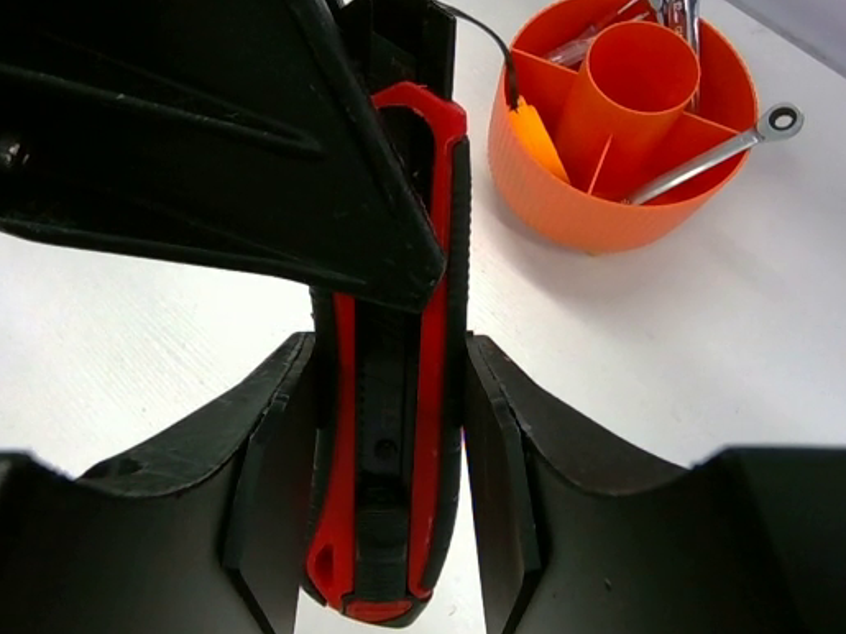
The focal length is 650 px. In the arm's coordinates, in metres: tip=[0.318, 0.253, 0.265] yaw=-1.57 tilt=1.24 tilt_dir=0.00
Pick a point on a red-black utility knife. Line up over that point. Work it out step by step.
Red-black utility knife: at (393, 406)
Spot straight below the gripper: (388, 347)
Offset right in the picture: about 0.001 m
Offset up in the picture: about -0.014 m
Picture right, in the arm's axes = (cos(yaw), sin(yaw)) = (cos(-1.57), sin(-1.57)) = (0.001, -1.000)
Picture up, in the arm's axes = (-sin(yaw), cos(yaw)) = (1.000, 0.001)
Move = offset right * picture right + offset up * picture up = 0.001 * (0.001, -1.000) + (-0.014) * (1.000, 0.001) = (-0.014, -0.001) m
Goal = tip + move = (0.318, 0.253) + (-0.014, -0.001) = (0.304, 0.252) m
Length of the move = sqrt((-0.014)^2 + (-0.001)^2) = 0.014 m
Lined up before moving (within 0.02 m)? 0.014 < 0.02, so yes
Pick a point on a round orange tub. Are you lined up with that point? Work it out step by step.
Round orange tub: at (593, 217)
Spot straight below the gripper: (388, 347)
Offset right in the picture: about 0.116 m
Offset up in the picture: about 0.124 m
Picture right, in the arm's axes = (cos(yaw), sin(yaw)) = (cos(-1.57), sin(-1.57)) = (0.001, -1.000)
Picture up, in the arm's axes = (-sin(yaw), cos(yaw)) = (1.000, 0.001)
Move = offset right * picture right + offset up * picture up = 0.116 * (0.001, -1.000) + 0.124 * (1.000, 0.001) = (0.124, -0.116) m
Goal = tip + move = (0.318, 0.253) + (0.124, -0.116) = (0.442, 0.137) m
Length of the move = sqrt(0.124^2 + (-0.116)^2) = 0.170 m
Lined up (within 0.02 m)? 0.170 >= 0.02, so no
